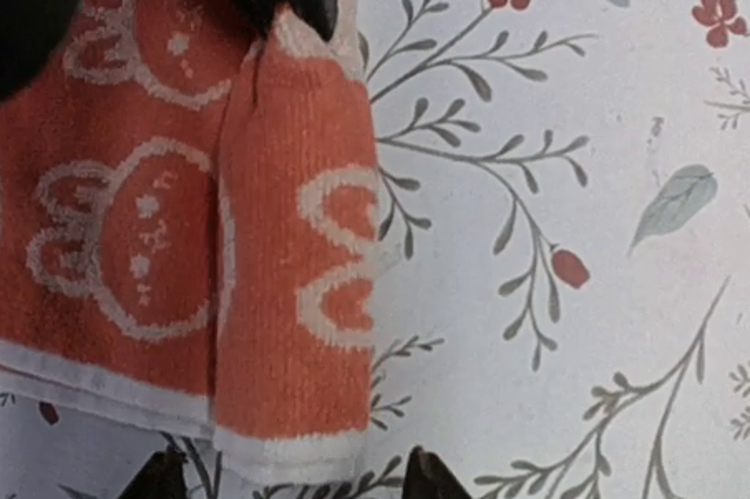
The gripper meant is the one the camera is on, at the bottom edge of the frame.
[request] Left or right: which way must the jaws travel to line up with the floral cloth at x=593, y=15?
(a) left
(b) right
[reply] b
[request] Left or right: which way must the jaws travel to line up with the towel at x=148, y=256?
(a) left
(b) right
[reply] a
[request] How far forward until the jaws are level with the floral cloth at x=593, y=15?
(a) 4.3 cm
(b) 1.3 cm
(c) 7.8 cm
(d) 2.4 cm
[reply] c
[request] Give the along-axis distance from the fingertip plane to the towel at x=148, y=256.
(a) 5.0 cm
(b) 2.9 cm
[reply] a
